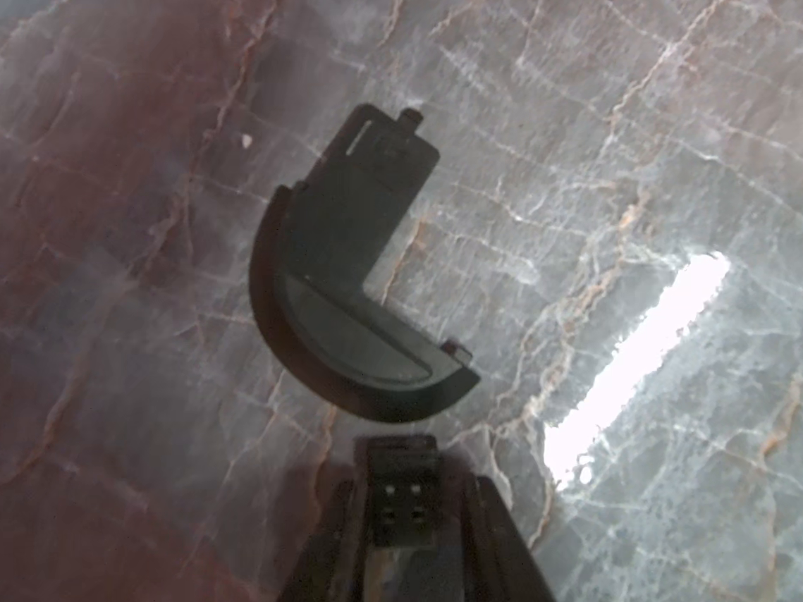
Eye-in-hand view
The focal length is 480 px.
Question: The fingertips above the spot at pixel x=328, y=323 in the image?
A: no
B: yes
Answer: A: no

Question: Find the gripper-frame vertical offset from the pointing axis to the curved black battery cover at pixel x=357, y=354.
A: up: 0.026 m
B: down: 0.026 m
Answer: A: up: 0.026 m

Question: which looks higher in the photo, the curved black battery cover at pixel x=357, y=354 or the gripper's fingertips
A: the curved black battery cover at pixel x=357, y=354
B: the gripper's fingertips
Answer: A: the curved black battery cover at pixel x=357, y=354

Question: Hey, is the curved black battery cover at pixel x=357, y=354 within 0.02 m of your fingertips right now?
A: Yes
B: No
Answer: B: No

